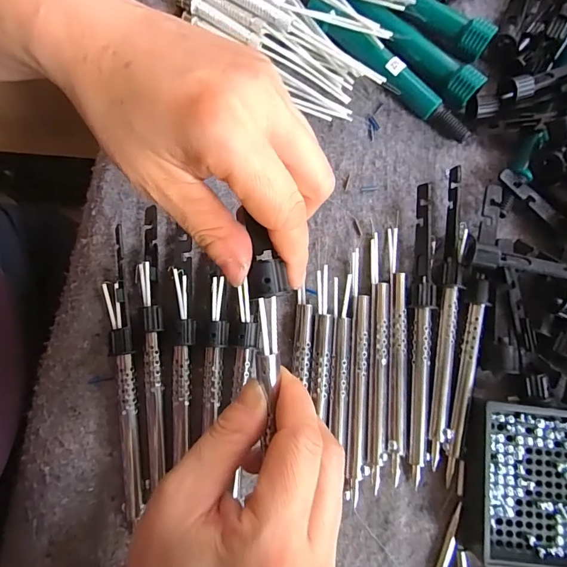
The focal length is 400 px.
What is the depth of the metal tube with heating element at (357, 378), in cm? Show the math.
Edges: (358, 250), (349, 497)
True span ≈ 15.8 cm
Span in pixels = √((358 − 349)² + (497 − 250)²) = 247 px
Distance = focal length × true span / span in pixels = 400 × 15.8 / 247 = 25.6 cm
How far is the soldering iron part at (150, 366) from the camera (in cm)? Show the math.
Edges: (144, 213), (159, 480)
True span ≈ 17.0 cm
Span in pixels = √((159 − 144)² + (480 − 213)²) = 267 px
Distance = focal length × true span / span in pixels = 400 × 17.0 / 267 = 25.5 cm
